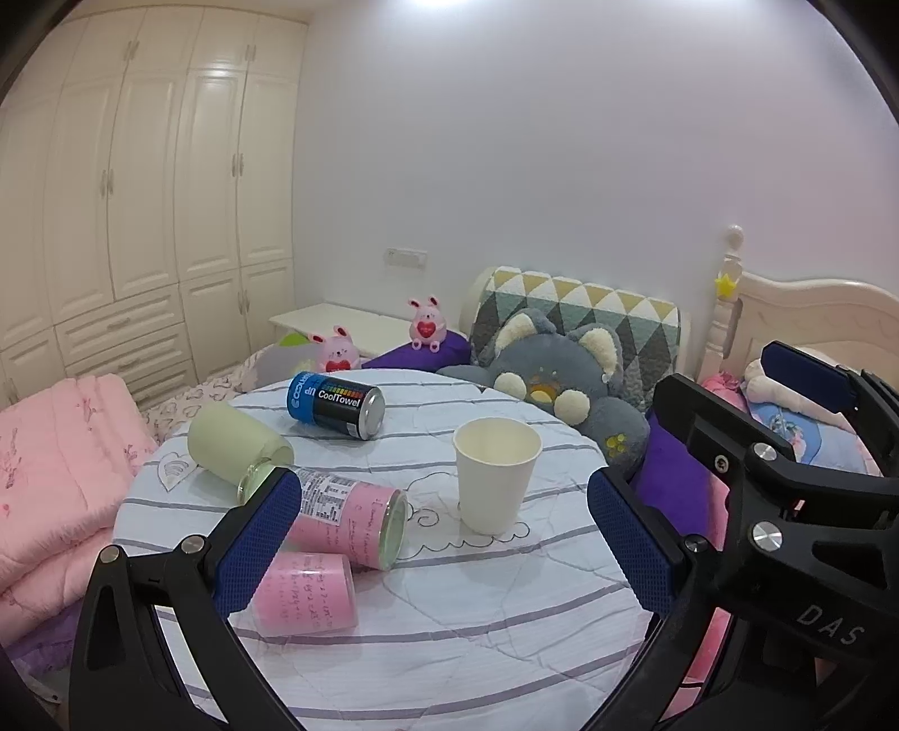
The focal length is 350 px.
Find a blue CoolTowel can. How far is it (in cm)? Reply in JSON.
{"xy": [336, 404], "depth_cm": 38.4}
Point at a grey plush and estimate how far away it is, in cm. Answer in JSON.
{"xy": [561, 377], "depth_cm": 88.1}
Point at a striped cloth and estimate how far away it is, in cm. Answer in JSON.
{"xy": [505, 608], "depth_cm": 20.9}
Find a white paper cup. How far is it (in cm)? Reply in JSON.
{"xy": [495, 475], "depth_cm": 24.6}
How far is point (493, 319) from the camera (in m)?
1.112
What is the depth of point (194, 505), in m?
0.265
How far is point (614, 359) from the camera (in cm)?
86.0
